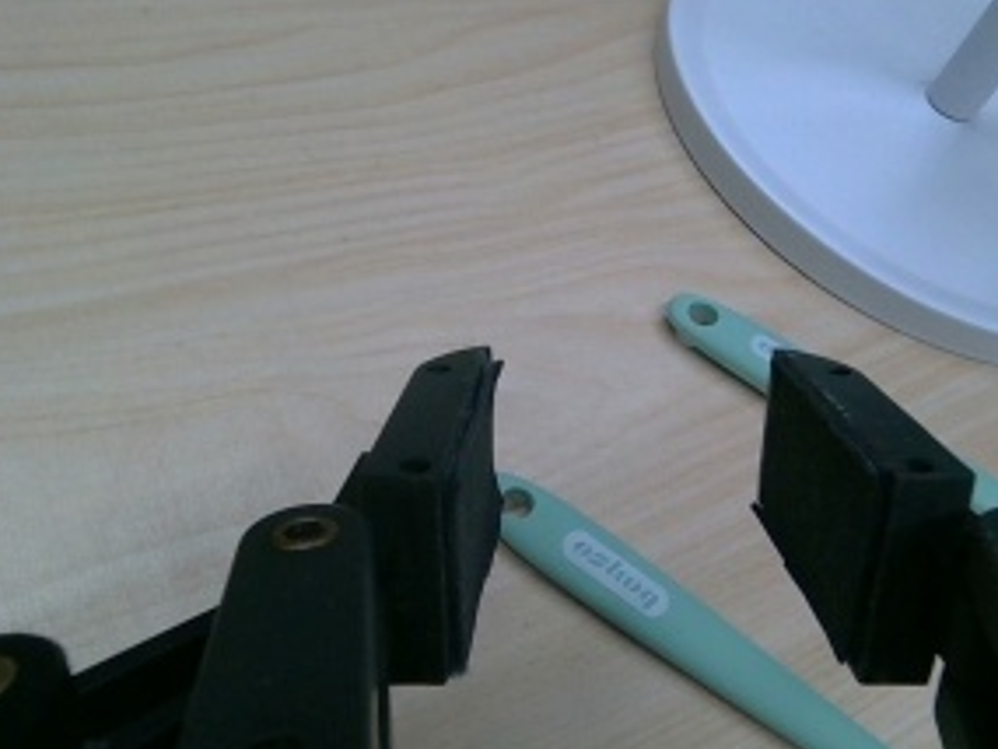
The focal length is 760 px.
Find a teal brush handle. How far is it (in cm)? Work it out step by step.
Location: (558, 540)
Edges: (708, 684), (741, 639)
Size in pixels = sqrt((741 - 708)^2 + (684 - 639)^2) = 56 px
Actual size: about 1.1 cm
Distance = focal length * actual size / size in pixels = 760 * 1.1 / 56 = 14.9 cm
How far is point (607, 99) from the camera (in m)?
0.237
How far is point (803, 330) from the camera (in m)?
0.208
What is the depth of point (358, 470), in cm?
7.9
